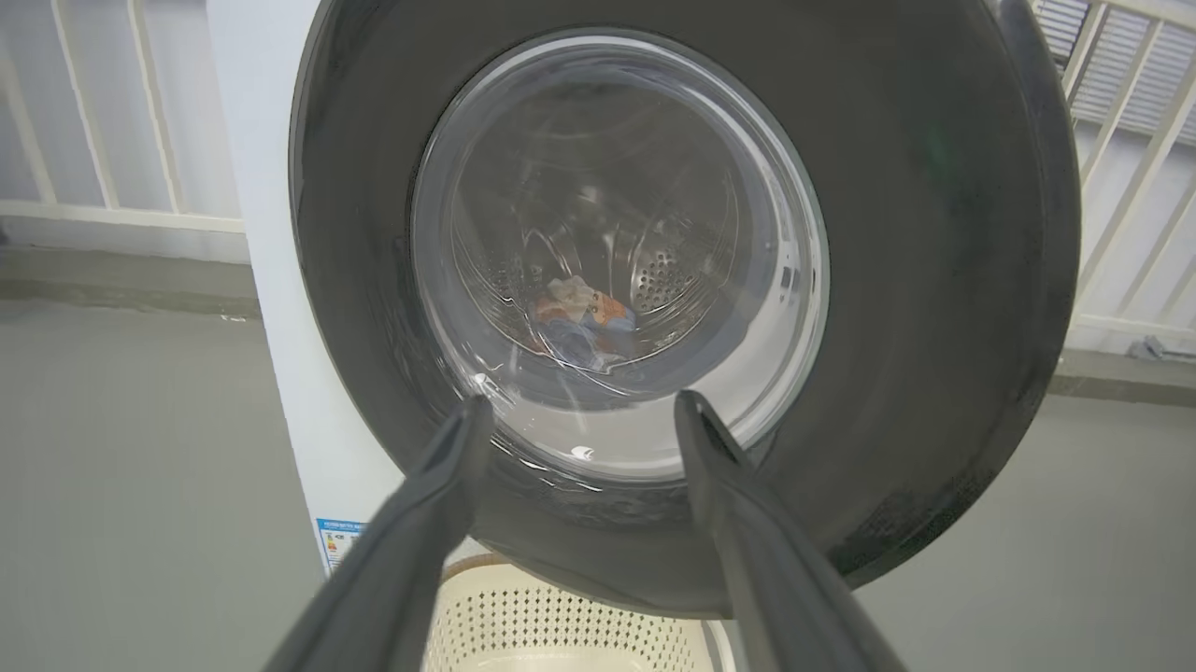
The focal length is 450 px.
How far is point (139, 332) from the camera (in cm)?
97.8
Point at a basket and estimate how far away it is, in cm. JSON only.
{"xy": [512, 626], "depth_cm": 50.2}
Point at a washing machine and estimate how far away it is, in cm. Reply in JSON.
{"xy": [641, 143], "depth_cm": 36.5}
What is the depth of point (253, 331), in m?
1.04
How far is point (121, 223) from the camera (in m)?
1.03
